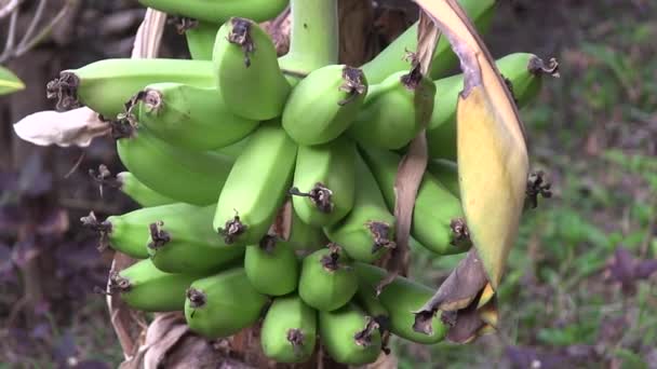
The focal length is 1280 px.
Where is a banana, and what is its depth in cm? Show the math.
Location: (122, 82)
Edges: (49, 93), (211, 67)
Apparent size = √((211 − 49)² + (93 − 67)²) = 164 px
Physical size ≈ 10.0 cm
Distance = focal length × physical size ÷ apparent size = 1280 × 10.0 ÷ 164 = 78.0 cm
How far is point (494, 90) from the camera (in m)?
0.709
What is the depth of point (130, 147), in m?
0.761
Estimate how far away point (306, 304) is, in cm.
81.1
